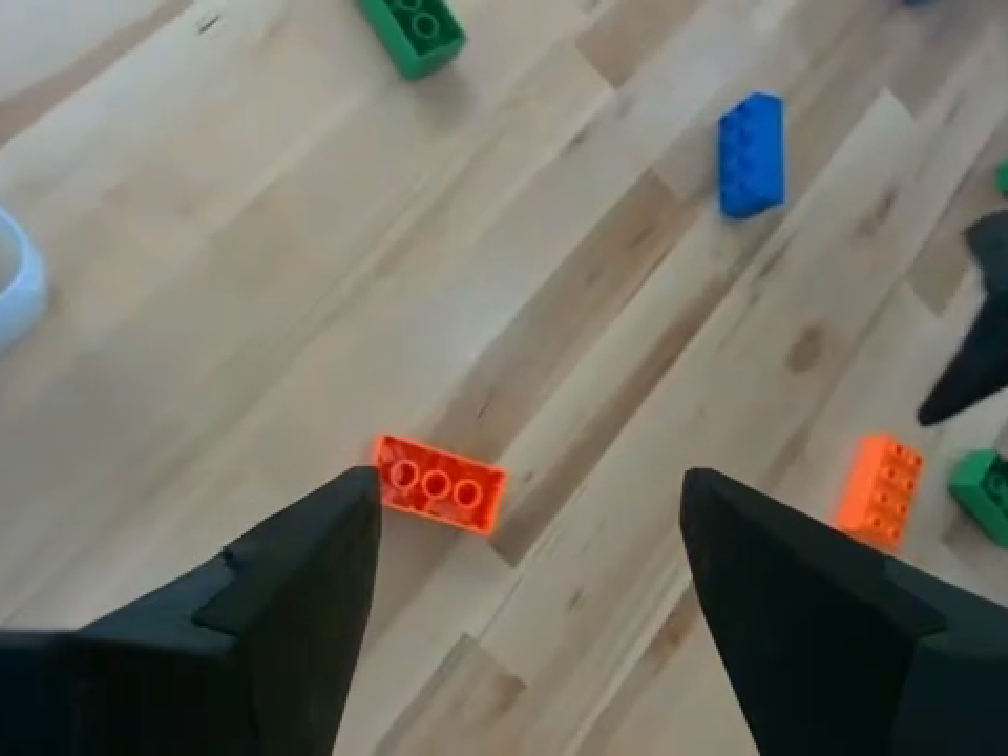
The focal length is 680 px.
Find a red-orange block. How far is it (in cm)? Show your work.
Location: (442, 486)
Endpoints: (376, 466), (500, 503)
Size in the image = √((500 − 376)² + (503 − 466)²) = 129 px
Actual size ≈ 6.3 cm
Distance from the camera = focal length × actual size / size in the image = 680 × 6.3 / 129 = 33.2 cm
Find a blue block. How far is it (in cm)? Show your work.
Location: (754, 122)
Endpoints: (751, 97), (751, 215)
Size in the image = 215 − 97 = 118 px
Actual size ≈ 6.8 cm
Distance from the camera = focal length × actual size / size in the image = 680 × 6.8 / 118 = 39.2 cm
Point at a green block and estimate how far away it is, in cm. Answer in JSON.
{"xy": [996, 500], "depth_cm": 43.3}
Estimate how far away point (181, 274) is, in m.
0.316
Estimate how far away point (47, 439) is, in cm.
29.2
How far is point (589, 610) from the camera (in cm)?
36.1
